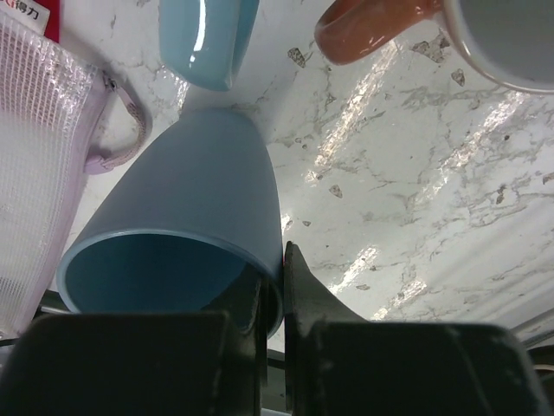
sensor-to-counter at (415, 174) distance = 20cm.
line length the point at (288, 232) to the pink mug at (381, 30) = 17cm.
the light-blue cup at (196, 200) distance from the point at (27, 84) = 13cm.
the point at (541, 220) / the counter at (415, 174) distance = 10cm.
the light-blue cup at (196, 200) depth from viewpoint = 11cm.
